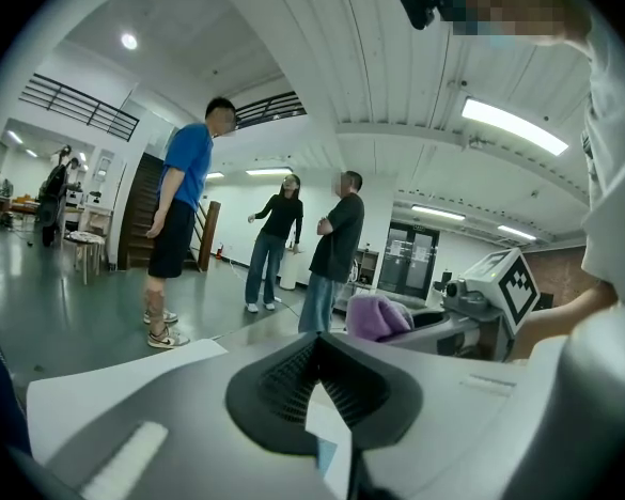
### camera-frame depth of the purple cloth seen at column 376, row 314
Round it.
Its depth is about 5 inches.

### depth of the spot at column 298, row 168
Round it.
Its depth is about 138 inches.

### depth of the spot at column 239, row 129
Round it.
Its depth is about 107 inches.

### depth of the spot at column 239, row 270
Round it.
Its depth is about 135 inches.

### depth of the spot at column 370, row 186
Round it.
Its depth is about 118 inches.

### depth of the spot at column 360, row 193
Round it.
Its depth is about 119 inches.

